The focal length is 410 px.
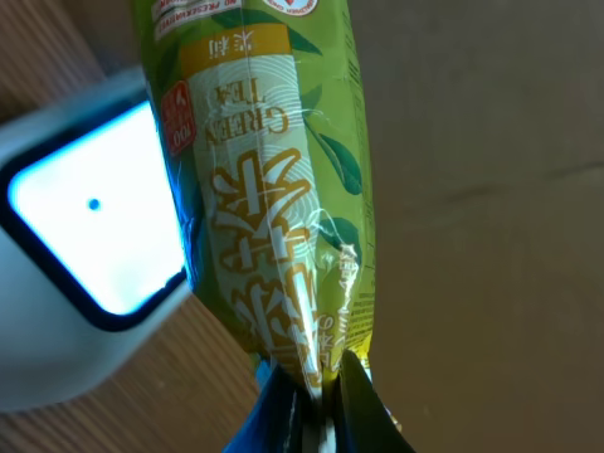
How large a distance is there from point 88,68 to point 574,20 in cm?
25.8

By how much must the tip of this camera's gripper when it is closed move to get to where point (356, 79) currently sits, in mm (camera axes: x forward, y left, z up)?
(9, -10, 72)

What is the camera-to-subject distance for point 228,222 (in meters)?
0.086

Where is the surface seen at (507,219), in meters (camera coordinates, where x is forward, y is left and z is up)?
(0.240, -0.124, 0.004)

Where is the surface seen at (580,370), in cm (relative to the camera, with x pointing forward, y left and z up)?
(28.2, -20.0, -10.3)

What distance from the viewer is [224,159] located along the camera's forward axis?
0.284ft

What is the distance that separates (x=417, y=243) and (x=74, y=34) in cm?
24.2

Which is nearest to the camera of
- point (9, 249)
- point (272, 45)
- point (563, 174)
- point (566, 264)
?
point (272, 45)

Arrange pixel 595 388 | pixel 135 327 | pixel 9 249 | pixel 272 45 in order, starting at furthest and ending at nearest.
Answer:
1. pixel 595 388
2. pixel 135 327
3. pixel 9 249
4. pixel 272 45

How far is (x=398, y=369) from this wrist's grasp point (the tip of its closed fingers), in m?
0.262

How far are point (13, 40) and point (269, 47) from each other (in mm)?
187

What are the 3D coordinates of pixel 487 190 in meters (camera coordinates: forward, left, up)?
(0.234, -0.109, 0.021)

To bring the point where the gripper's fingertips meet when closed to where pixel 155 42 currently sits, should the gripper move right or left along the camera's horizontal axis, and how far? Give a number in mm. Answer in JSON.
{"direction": "left", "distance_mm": 37}

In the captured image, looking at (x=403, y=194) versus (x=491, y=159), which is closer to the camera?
(x=491, y=159)

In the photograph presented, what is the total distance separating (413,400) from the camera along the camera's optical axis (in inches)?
13.66

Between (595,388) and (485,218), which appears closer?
(485,218)

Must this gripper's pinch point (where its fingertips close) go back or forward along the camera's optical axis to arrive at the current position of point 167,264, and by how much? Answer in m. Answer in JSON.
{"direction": "forward", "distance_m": 0.072}

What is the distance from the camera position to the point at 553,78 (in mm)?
196

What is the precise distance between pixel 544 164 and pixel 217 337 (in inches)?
9.28

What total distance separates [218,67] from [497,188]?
7.70 inches

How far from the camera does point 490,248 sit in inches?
9.97

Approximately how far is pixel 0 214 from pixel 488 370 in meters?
0.317

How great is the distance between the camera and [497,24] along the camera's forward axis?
0.627 ft

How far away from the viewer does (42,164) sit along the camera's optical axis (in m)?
0.135

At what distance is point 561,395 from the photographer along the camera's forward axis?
29.9 centimetres

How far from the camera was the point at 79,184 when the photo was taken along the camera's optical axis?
14.3 centimetres

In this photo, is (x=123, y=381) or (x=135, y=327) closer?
(x=135, y=327)
